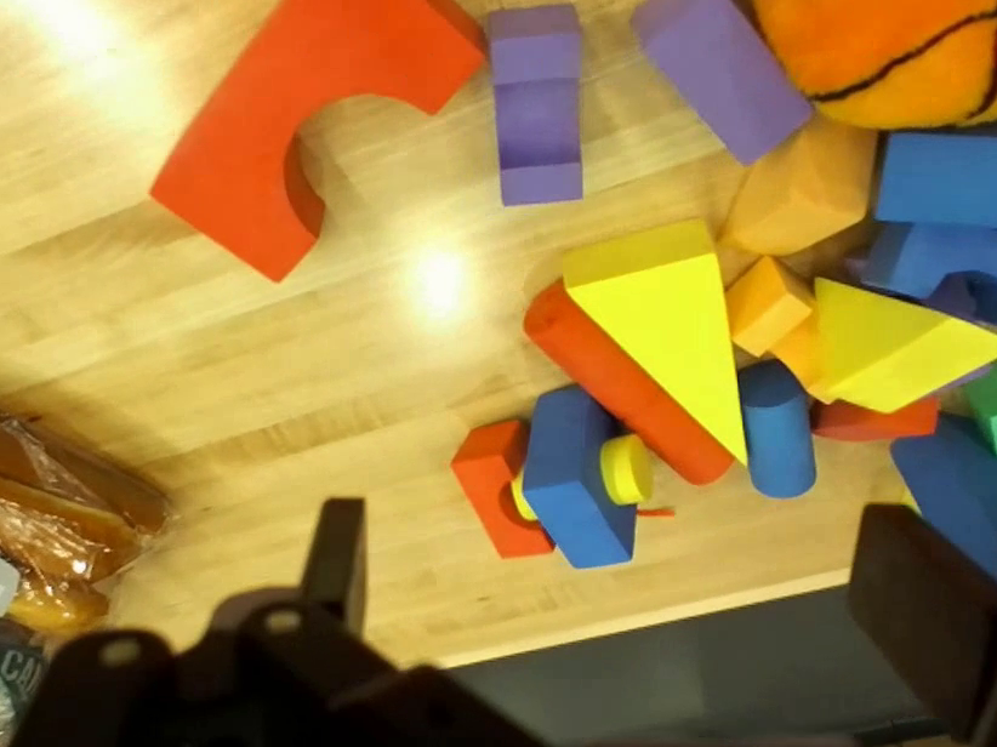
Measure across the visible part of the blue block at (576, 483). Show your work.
True size ≈ 10.6 cm
Edge pixels: (557, 389), (593, 566)
Size in pixels = √((593 - 557)² + (566 - 389)²) = 181 px
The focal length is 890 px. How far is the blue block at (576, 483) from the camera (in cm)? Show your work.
Distance = focal length · true size / size in pixels = 890 · 10.6 / 181 = 52.1 cm
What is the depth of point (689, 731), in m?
2.506
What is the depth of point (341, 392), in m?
0.540
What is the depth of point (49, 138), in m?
0.434
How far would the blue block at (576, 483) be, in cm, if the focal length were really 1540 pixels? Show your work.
Distance = focal length · true size / size in pixels = 1540 · 10.6 / 181 = 90.2 cm
